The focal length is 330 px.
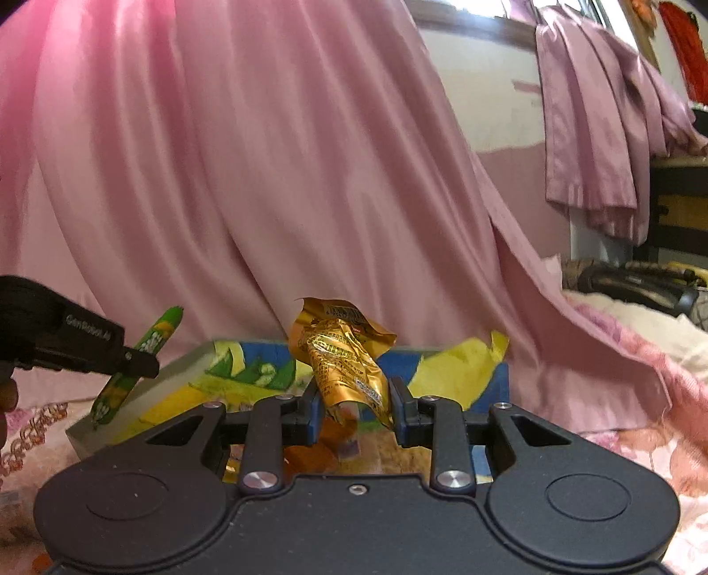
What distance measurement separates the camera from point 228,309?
0.41m

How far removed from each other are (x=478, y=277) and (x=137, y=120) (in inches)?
19.09

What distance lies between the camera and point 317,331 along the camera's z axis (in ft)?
0.47

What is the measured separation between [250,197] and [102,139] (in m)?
0.26

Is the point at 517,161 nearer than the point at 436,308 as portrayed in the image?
No

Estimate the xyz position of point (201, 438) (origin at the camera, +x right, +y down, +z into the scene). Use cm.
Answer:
(-3.7, 3.2, 6.8)

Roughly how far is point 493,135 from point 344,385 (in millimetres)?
531

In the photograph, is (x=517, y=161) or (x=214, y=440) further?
(x=517, y=161)

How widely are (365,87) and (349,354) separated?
12.34 inches

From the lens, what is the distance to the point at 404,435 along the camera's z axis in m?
0.10

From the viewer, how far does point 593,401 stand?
21.1cm

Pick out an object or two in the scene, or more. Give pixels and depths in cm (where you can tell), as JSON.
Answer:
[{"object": "ledge", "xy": [479, 21]}, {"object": "box", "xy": [447, 372], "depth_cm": 31.3}, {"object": "crumpled gold snack wrapper", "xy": [343, 354], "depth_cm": 13.2}]

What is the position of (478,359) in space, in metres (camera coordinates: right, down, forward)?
(0.116, 0.053, 0.300)

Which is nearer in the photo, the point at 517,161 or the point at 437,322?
the point at 437,322

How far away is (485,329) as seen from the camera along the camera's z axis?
1.033 feet

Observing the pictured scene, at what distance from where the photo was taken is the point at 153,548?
0.03 metres

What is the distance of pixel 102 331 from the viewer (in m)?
0.14

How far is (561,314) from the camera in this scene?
261mm
